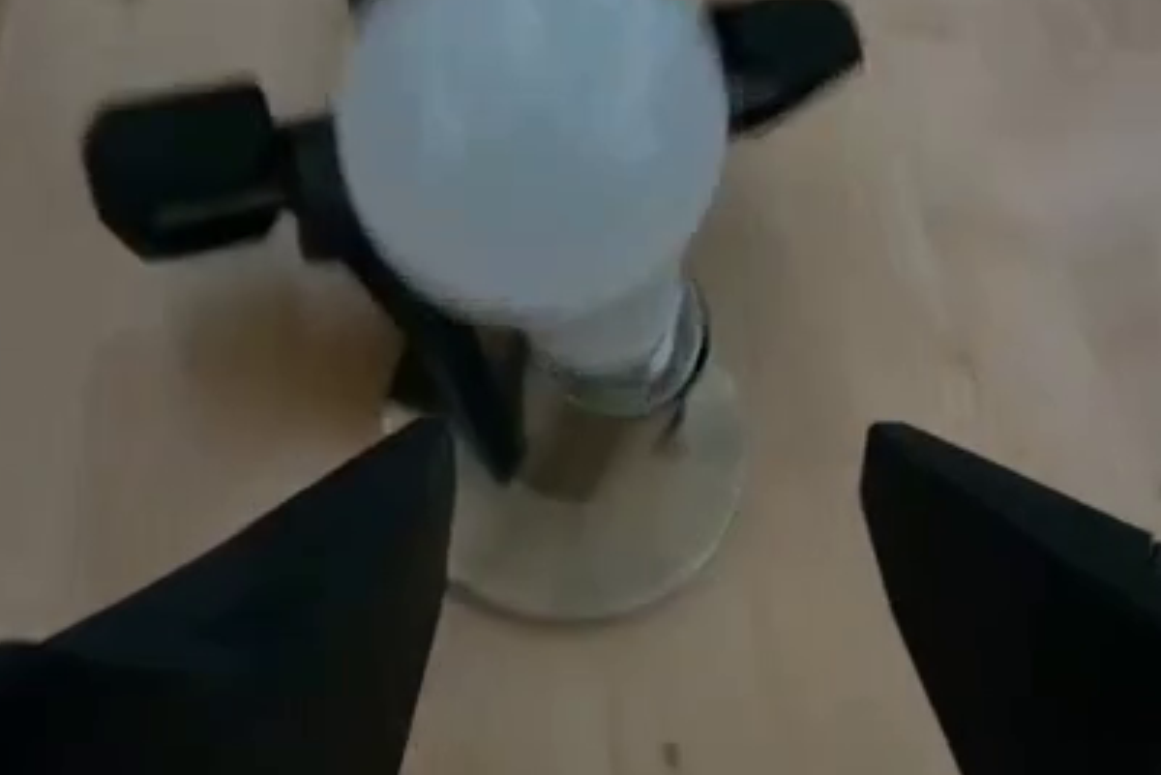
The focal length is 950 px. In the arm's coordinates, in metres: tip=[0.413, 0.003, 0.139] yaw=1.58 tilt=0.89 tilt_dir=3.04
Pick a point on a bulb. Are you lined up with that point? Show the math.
Bulb: pixel (535, 111)
Where the gripper would land, going straight down: (527, 663)
Error right in the picture ≈ -0.016 m
Error up in the picture ≈ 0.045 m
Picture right, in the arm's axes = (cos(yaw), sin(yaw)) = (cos(1.58), sin(1.58)) = (-0.009, 1.000)
Picture up, in the arm's axes = (-sin(yaw), cos(yaw)) = (-1.000, -0.009)
Move = error right × picture right + error up × picture up = -0.016 × (-0.009, 1.000) + 0.045 × (-1.000, -0.009) = (-0.045, -0.016) m
Target = tip + move = (0.413, 0.003) + (-0.045, -0.016) = (0.368, -0.013) m
Distance to move = √((-0.045)² + (-0.016)²) = 0.048 m
Lined up (within 0.02 m)? 0.048 ≥ 0.02, so no
